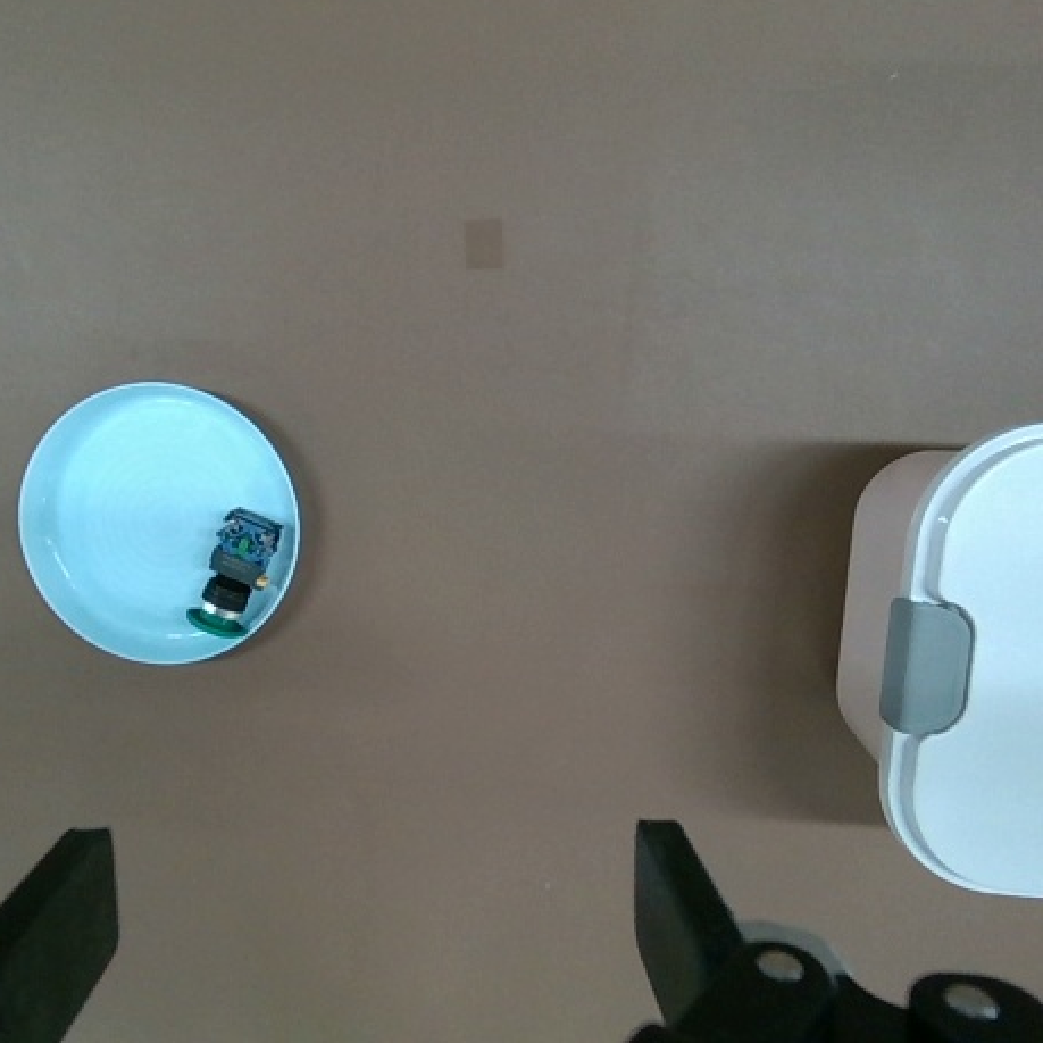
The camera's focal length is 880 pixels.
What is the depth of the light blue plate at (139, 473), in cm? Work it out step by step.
Physical size ≈ 18.2 cm
Edge pixels: (159, 385), (159, 662)
Apparent size = 662 - 385 = 277 px
Depth = focal length * physical size / apparent size = 880 * 18.2 / 277 = 57.8 cm
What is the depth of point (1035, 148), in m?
0.527
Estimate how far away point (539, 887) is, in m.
0.606
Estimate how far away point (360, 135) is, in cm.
54.7
